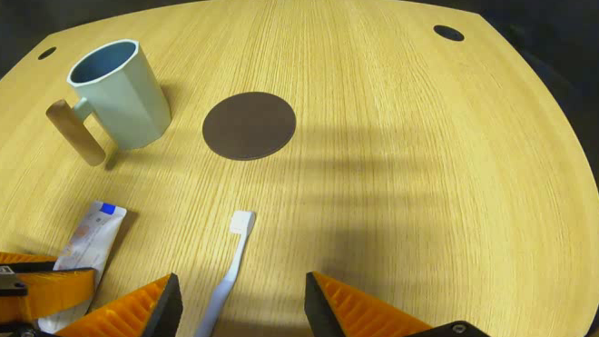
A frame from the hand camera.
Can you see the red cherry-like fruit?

no

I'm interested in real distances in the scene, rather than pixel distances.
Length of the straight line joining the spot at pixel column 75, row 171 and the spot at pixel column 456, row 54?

approx. 18 inches

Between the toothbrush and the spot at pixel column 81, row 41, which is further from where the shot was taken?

the spot at pixel column 81, row 41

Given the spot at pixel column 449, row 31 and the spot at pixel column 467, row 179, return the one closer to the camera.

the spot at pixel column 467, row 179

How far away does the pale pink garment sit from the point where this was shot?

not found

